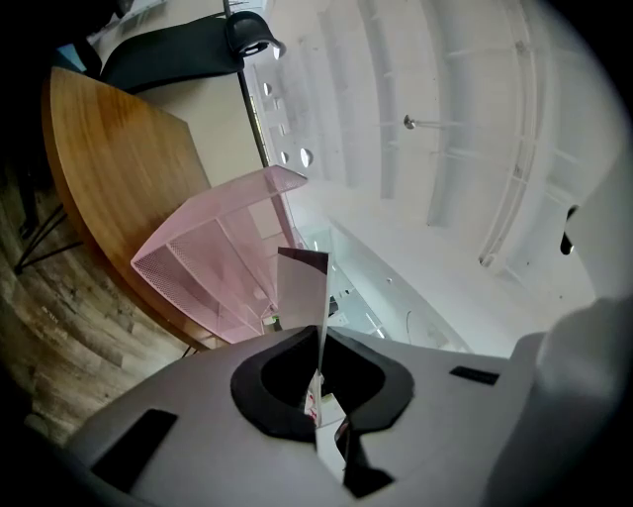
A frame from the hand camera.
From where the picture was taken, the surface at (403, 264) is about 186.1 centimeters away.
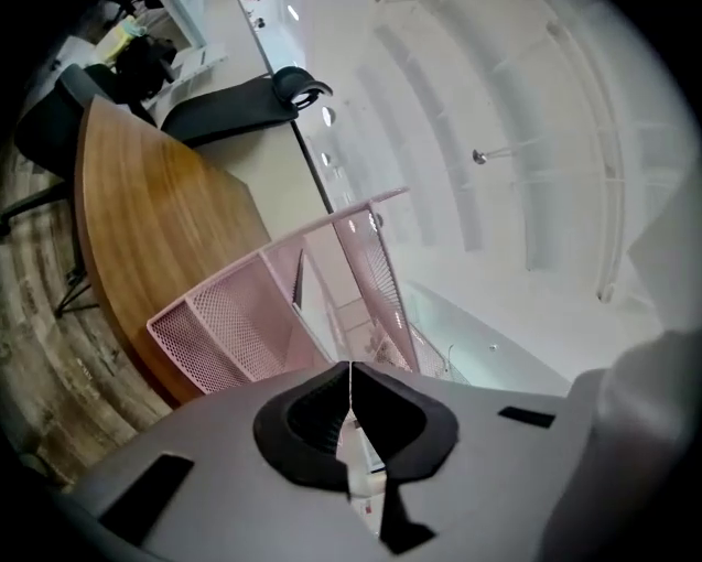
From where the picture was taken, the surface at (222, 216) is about 32.0 centimeters away.
